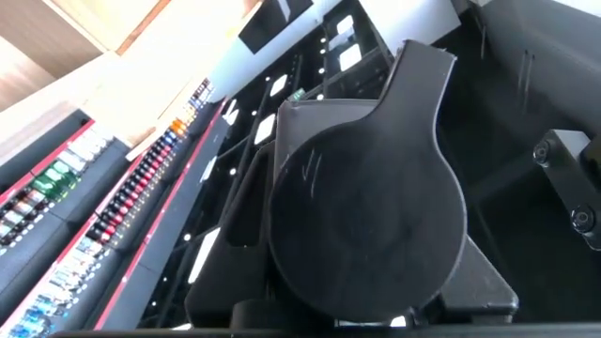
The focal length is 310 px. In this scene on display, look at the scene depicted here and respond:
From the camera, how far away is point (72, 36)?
2.112 ft

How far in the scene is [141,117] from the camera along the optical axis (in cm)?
76.6

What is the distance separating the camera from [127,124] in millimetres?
773
